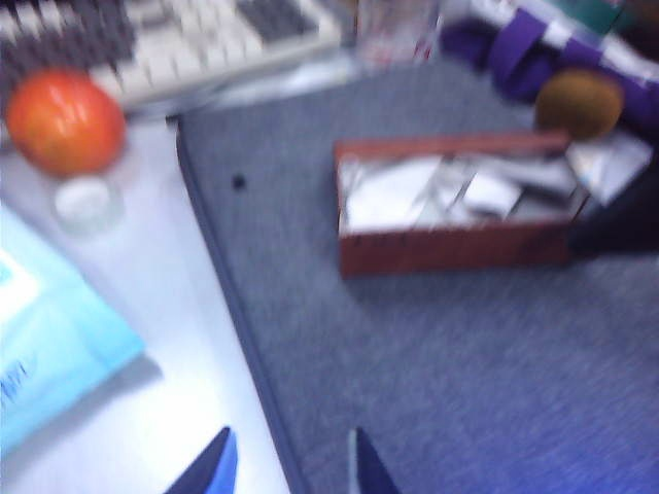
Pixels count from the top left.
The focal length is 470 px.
What's the distance from my viewpoint to point (413, 429) in centimeters? Reply in plain English.
Approximately 24.3 cm.
Taking point (169, 444) as the reference, how far behind it is point (310, 141) in depth in centimeters? Reply in plain English.
It's 11.2 cm farther away.
which one is more distant point (301, 415) or point (440, 257)
Reply in plain English.
Looks like point (440, 257).
Point (538, 396): less than 10 cm from camera?
Nope
How far is point (81, 446) from me, looking through this camera in centimeters? Reply in plain English.
Looks like 25.0 cm.
Distance of point (310, 141) relative to point (440, 257) in centimeters? Reply in plain English.
Approximately 14.6 cm.
